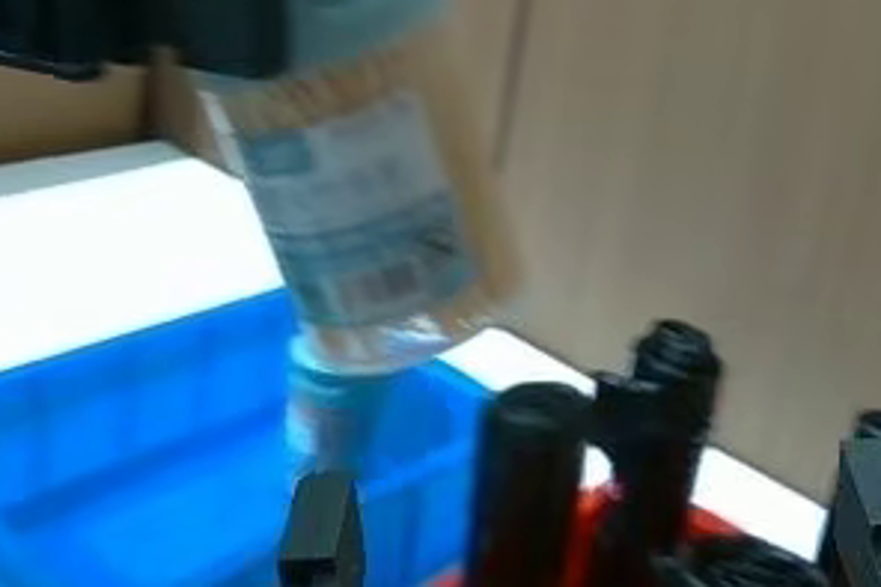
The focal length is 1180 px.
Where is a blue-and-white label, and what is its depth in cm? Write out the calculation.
Position in the image: (355, 198)
Opposite edges: (328, 121), (394, 319)
Span in the image = √((394 - 328)² + (319 - 121)²) = 209 px
Actual span ≈ 4.0 cm
Depth = focal length · actual span / span in the image = 1180 · 4.0 / 209 = 22.6 cm
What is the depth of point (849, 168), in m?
0.637
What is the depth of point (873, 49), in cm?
61.9
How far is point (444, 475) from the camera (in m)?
0.530
